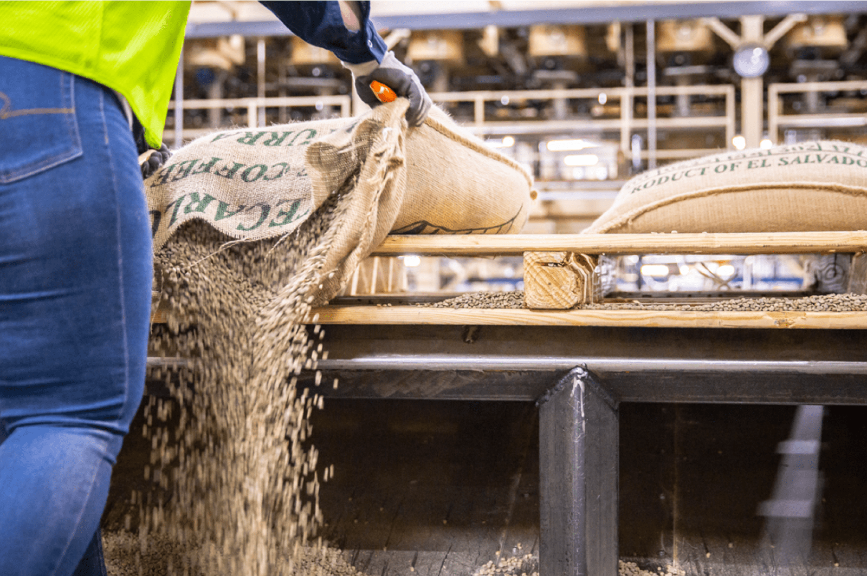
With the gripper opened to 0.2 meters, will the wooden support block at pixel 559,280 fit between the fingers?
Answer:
Yes.
